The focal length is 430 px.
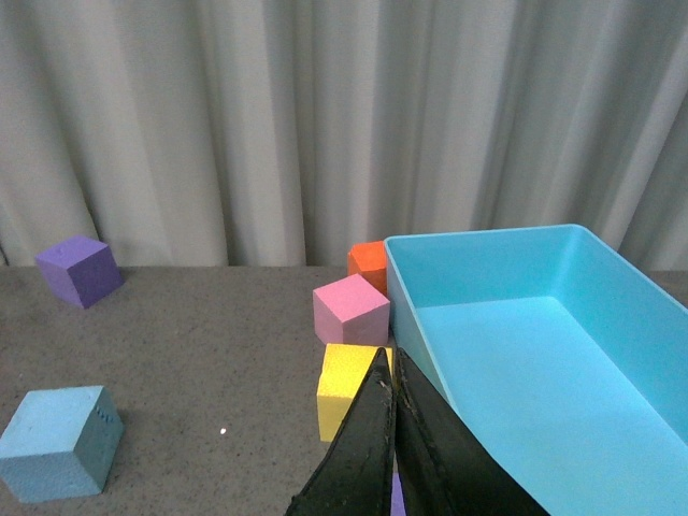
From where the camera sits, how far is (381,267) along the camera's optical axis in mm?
493

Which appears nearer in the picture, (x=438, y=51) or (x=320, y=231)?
(x=438, y=51)

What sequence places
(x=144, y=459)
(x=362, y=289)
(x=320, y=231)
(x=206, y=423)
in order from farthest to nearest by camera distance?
1. (x=320, y=231)
2. (x=362, y=289)
3. (x=206, y=423)
4. (x=144, y=459)

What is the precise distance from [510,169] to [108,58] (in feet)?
1.67

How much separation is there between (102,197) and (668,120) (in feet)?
2.35

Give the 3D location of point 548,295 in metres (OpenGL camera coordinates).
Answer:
(0.259, -0.041, -0.542)

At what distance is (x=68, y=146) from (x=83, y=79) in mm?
95

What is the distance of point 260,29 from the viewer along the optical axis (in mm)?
447

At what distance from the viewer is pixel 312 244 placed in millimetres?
646

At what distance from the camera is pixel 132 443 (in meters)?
0.37

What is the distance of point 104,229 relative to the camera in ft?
1.98

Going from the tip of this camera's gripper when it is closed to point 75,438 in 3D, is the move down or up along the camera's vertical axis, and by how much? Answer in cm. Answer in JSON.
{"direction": "down", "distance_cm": 10.4}

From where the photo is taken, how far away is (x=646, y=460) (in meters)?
0.36

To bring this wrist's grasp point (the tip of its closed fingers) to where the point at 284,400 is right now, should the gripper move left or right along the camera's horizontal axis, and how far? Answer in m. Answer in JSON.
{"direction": "left", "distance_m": 0.066}

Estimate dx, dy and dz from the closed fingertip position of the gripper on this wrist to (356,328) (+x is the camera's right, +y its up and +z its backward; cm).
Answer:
(0.4, -4.3, -32.8)

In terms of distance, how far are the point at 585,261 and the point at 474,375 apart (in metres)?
0.19

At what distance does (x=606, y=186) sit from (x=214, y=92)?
52.4cm

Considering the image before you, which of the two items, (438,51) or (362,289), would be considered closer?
(362,289)

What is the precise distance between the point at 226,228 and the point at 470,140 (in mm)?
350

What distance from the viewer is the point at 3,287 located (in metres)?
0.56

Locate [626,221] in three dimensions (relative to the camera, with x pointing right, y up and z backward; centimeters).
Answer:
(38.3, 5.6, -57.8)

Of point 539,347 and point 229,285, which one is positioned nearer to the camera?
point 539,347

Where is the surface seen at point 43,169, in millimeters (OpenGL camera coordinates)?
(-368, 115, -518)

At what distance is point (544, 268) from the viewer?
0.52 metres

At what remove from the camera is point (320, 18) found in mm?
483

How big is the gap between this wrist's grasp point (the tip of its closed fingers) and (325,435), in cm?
29.8

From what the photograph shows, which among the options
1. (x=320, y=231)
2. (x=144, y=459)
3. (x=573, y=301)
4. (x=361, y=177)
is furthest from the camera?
(x=320, y=231)
